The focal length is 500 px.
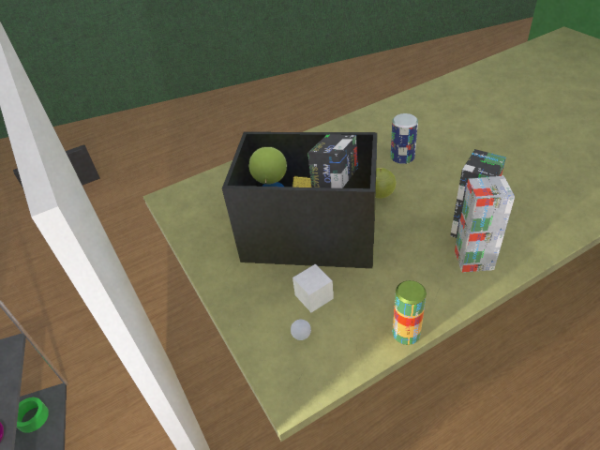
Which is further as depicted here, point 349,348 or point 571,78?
point 571,78

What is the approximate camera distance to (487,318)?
185.6 centimetres

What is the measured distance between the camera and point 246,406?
168.5 cm

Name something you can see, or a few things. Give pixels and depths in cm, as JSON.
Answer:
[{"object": "box", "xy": [483, 223], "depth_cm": 96.0}, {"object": "ball", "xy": [300, 329], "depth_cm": 94.6}, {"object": "can", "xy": [403, 138], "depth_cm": 128.3}]

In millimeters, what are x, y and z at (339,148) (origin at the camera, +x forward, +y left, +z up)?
(995, -80, 153)

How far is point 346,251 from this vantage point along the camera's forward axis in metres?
1.061

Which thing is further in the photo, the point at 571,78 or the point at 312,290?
the point at 571,78

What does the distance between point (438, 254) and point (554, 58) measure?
3.397 ft

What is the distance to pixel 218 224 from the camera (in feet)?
4.046

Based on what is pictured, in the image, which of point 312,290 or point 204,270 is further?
point 204,270

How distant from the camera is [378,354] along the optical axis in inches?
36.77

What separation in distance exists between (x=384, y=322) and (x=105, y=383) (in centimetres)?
124.7

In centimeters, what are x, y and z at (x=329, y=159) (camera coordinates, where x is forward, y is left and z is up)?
(98.4, -5.9, 12.9)

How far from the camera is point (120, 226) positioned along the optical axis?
94.69 inches

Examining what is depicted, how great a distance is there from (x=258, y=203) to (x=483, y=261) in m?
0.482

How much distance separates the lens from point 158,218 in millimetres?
1268

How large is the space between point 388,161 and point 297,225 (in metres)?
0.450

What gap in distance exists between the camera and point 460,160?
4.380ft
